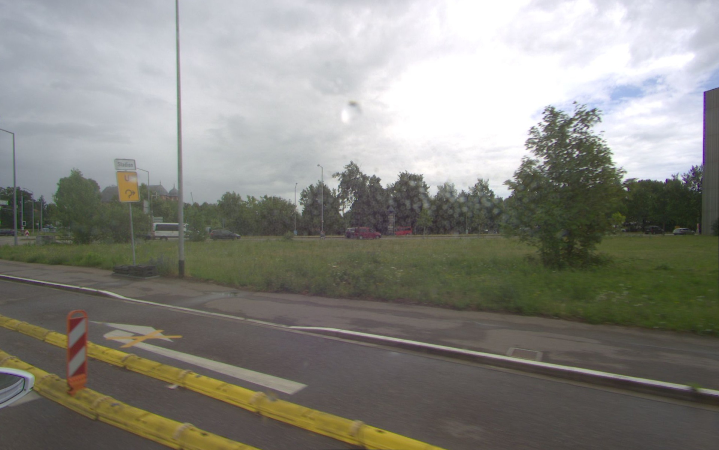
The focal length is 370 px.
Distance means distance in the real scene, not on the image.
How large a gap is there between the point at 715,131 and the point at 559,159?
235 feet

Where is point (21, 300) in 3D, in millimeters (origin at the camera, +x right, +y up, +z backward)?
(-7279, -1417, -7917)

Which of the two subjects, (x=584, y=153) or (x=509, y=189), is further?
(x=509, y=189)

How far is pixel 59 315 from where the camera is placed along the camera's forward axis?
6.61 meters

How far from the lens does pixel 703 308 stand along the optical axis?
5739mm

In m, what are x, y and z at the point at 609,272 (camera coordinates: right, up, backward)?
(7.57, -1.17, -11.17)

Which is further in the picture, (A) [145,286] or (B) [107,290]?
(A) [145,286]

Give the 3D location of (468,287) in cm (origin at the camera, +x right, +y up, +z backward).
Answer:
(225, -111, -764)

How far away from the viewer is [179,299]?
8223mm

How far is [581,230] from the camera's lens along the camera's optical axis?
1280 centimetres

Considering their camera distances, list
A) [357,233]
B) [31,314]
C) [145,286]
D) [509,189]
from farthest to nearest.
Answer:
[357,233]
[509,189]
[145,286]
[31,314]

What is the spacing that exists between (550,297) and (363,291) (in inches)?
147

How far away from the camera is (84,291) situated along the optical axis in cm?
924

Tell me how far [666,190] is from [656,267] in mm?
72871

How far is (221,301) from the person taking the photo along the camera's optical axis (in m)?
8.03

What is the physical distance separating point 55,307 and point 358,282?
604cm

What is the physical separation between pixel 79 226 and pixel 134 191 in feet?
73.7

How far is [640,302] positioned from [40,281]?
1486 cm

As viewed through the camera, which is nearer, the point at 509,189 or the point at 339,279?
the point at 339,279

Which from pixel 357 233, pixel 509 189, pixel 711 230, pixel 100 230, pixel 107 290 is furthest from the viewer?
pixel 711 230

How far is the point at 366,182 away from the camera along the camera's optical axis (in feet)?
167

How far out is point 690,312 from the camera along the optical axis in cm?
566

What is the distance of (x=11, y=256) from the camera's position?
698 inches
